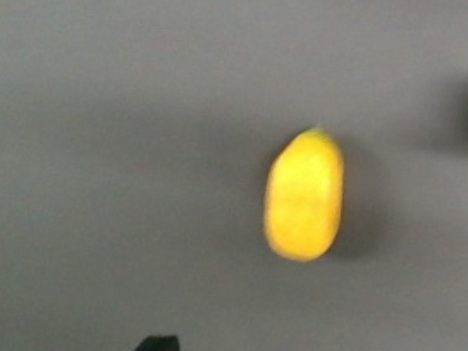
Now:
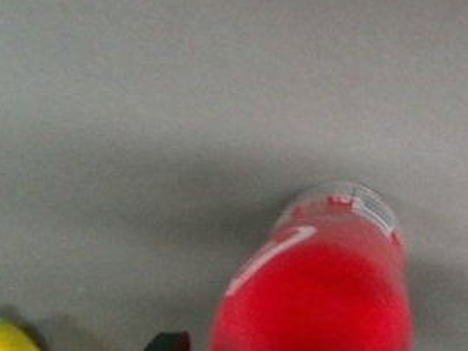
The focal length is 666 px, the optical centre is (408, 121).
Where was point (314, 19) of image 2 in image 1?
out of view
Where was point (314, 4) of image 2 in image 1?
out of view
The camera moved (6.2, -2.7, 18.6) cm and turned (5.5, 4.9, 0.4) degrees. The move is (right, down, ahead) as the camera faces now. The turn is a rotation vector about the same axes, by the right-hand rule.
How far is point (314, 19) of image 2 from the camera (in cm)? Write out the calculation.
Match in image 1: out of view, so can't triangulate
Estimated depth ~ 26.8 cm
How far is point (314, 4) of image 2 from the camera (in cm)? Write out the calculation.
Match in image 1: out of view, so can't triangulate
Estimated depth ~ 26.7 cm
